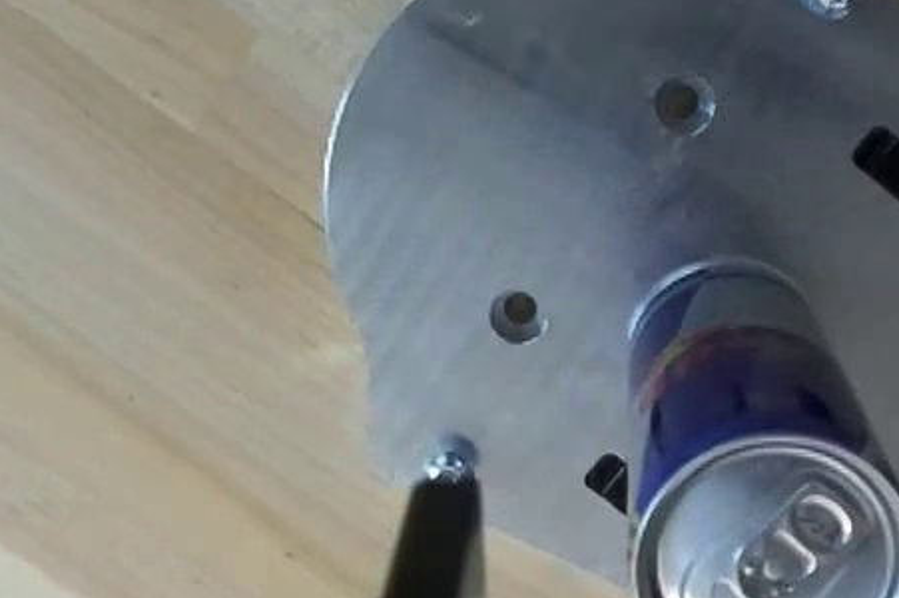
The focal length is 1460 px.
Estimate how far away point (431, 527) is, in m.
0.146
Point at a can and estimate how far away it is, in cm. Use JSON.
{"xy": [776, 549], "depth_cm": 27.0}
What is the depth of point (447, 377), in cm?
39.8
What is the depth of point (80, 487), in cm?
42.5
